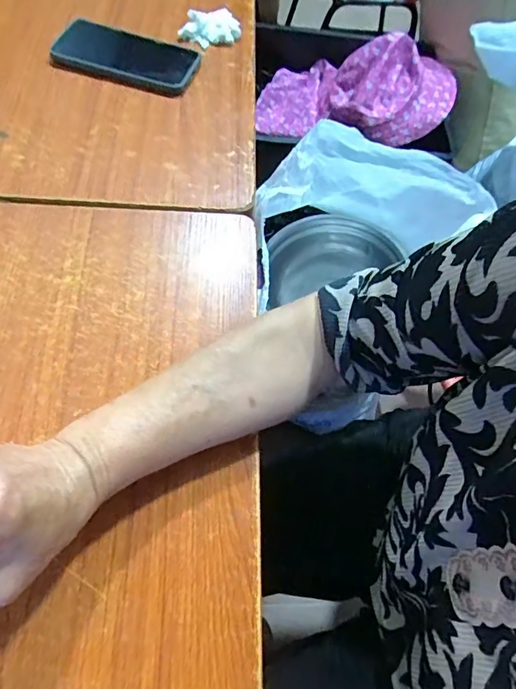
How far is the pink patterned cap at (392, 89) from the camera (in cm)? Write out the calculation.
Endpoints: (347, 57), (435, 129)
Real size ≈ 25.0 cm
Apparent size = √((435 − 347)² + (129 − 57)²) = 114 px
Focal length ≈ 470 px
Distance = focal length × real size ÷ apparent size = 470 × 25.0 ÷ 114 = 103.1 cm
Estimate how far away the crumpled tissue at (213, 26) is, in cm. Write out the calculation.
Endpoints: (177, 33), (241, 30)
Real size ≈ 8.0 cm
Apparent size = √((241 − 177)² + (33 − 30)²) = 64 px
Distance = focal length × real size ÷ apparent size = 470 × 8.0 ÷ 64 = 58.8 cm
